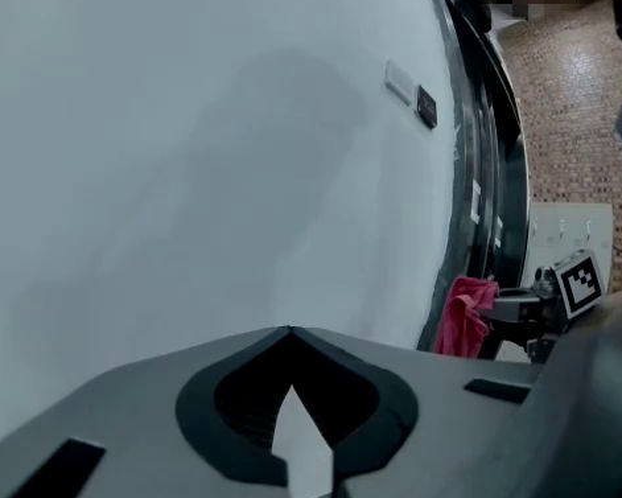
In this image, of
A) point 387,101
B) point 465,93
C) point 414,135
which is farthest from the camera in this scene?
point 465,93

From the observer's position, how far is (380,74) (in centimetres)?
31.1

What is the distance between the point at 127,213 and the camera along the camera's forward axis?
16.7 cm

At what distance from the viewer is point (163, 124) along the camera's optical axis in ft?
0.55

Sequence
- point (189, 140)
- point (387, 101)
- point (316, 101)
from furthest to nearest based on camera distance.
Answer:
point (387, 101) > point (316, 101) > point (189, 140)

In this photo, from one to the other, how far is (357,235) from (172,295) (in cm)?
28.4

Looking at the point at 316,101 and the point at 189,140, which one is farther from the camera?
the point at 316,101

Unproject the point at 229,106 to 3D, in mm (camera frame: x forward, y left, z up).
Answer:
(199, 102, 177)

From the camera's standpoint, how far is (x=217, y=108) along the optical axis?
192 mm

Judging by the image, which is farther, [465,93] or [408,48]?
[465,93]

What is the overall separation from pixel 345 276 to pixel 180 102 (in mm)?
346

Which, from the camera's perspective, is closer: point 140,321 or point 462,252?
point 140,321

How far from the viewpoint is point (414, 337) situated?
49.1 centimetres

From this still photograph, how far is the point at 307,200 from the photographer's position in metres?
0.28

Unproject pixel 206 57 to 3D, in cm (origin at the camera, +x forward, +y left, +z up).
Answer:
(16.7, 13.4, 24.5)

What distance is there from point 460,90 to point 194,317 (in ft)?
2.88

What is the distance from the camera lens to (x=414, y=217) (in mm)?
410

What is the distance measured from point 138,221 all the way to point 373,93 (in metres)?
0.44

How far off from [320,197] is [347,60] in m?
0.28

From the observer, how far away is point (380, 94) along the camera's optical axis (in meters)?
0.32

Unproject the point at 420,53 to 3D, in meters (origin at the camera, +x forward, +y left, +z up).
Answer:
(0.377, -0.336, 0.549)

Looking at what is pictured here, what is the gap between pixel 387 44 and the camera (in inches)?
12.25

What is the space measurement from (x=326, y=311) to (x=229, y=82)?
366 millimetres
